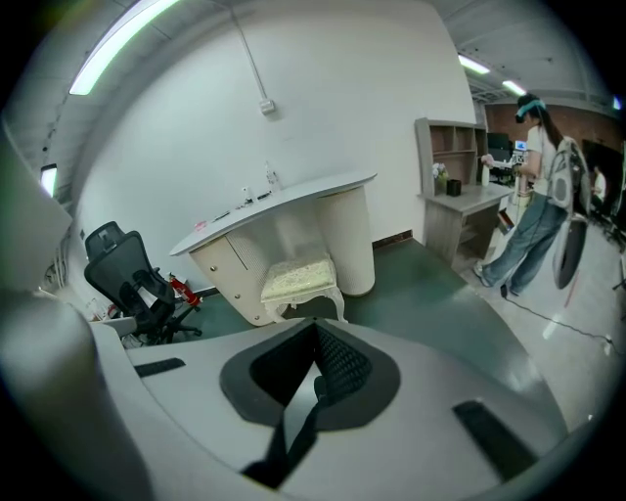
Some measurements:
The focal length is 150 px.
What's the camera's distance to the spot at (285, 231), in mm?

1242 mm

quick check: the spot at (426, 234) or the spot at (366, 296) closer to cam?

The spot at (366, 296)

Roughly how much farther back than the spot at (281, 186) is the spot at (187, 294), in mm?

303 mm

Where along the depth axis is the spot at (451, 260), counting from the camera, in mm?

1061 mm

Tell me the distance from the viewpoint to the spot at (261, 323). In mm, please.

964 mm

